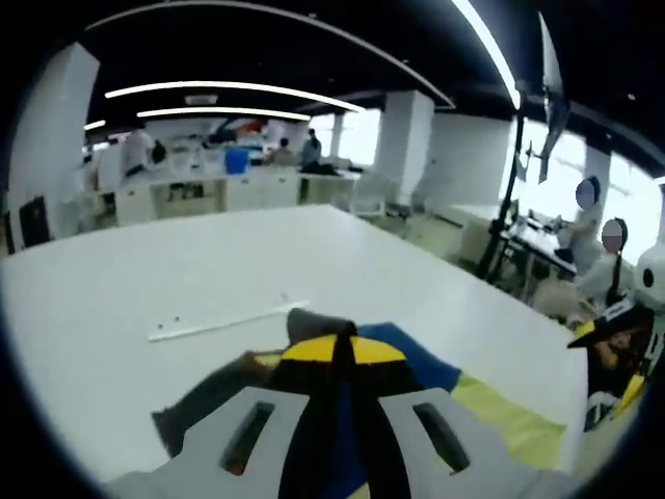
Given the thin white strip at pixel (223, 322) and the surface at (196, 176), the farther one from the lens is the surface at (196, 176).
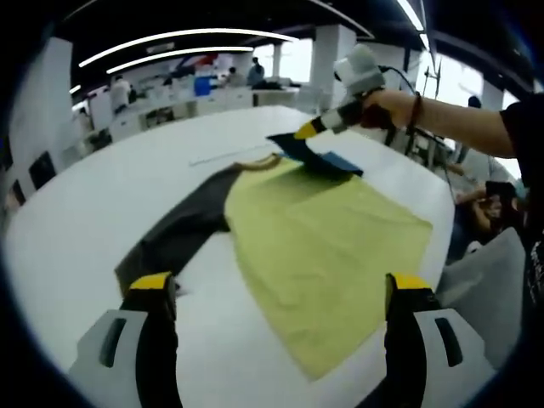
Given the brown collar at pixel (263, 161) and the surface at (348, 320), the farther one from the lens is the brown collar at pixel (263, 161).
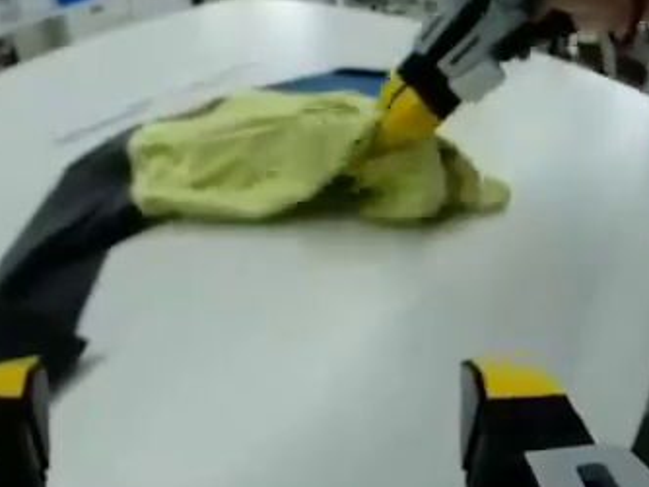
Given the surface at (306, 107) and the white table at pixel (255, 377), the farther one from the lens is the surface at (306, 107).
